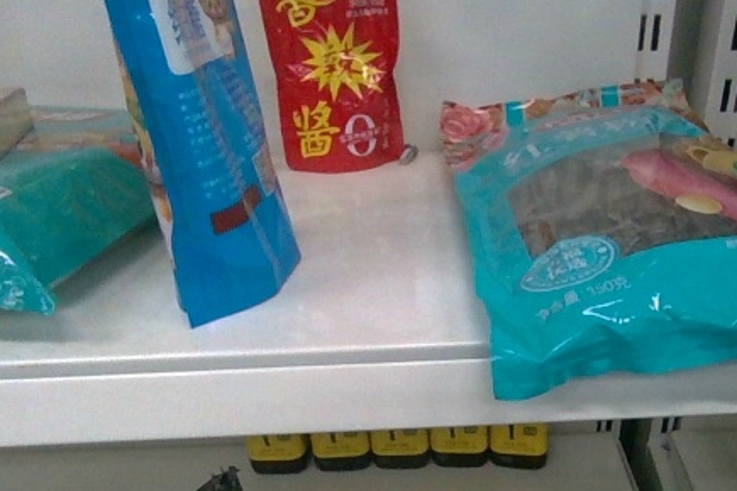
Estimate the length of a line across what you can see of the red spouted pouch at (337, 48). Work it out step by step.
Physical size ~ 9.6 cm
Opposite edges: (272, 60), (399, 38)
Size in pixels = sqrt((399 - 272)**2 + (60 - 38)**2) = 129 px
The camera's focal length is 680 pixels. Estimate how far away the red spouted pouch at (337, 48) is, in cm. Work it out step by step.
Depth = focal length * physical size / size in pixels = 680 * 9.6 / 129 = 50.6 cm
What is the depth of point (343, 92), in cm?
50.9
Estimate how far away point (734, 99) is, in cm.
57.9
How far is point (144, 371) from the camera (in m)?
0.286
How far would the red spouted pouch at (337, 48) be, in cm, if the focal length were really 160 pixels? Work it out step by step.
Depth = focal length * physical size / size in pixels = 160 * 9.6 / 129 = 11.9 cm
